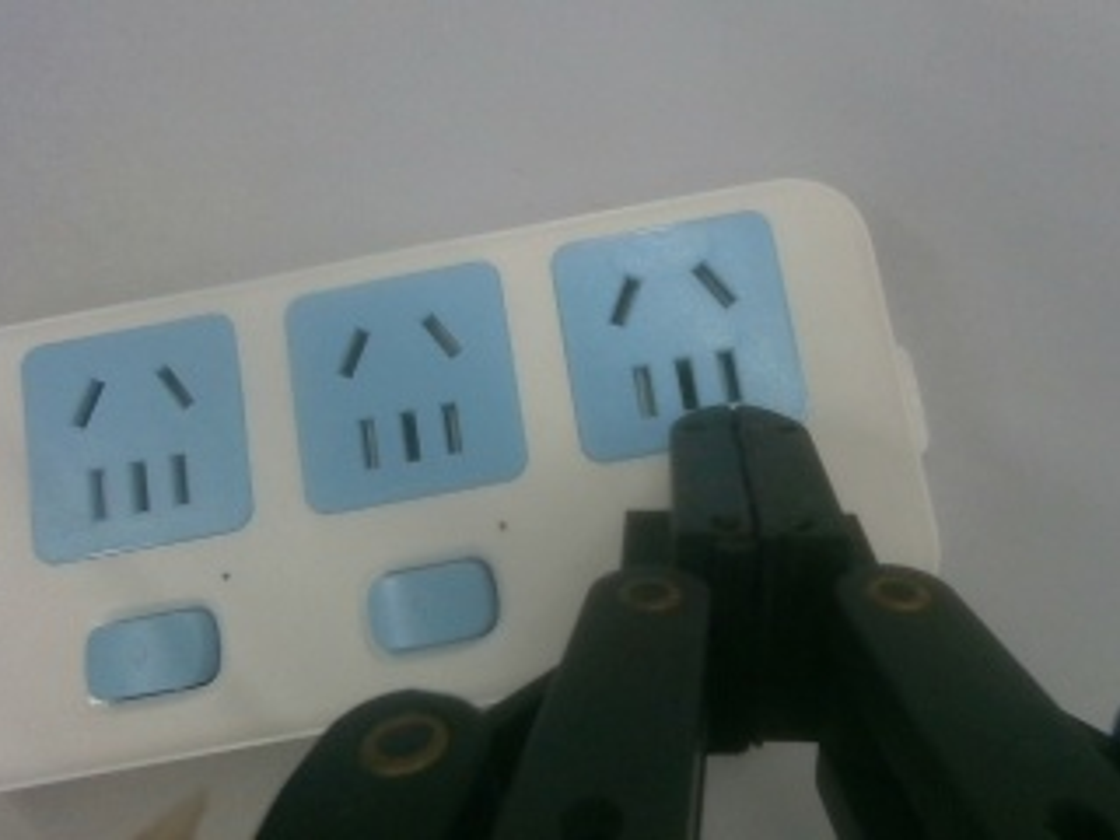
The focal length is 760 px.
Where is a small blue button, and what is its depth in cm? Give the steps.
Location: (152, 652)
Edges: (88, 666), (219, 643)
Apparent size = √((219 - 88)² + (666 - 643)²) = 133 px
Real size ≈ 1.9 cm
Distance = focal length × real size / apparent size = 760 × 1.9 / 133 = 10.9 cm
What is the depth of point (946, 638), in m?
0.07
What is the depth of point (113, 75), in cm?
15.6
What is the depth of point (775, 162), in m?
0.15
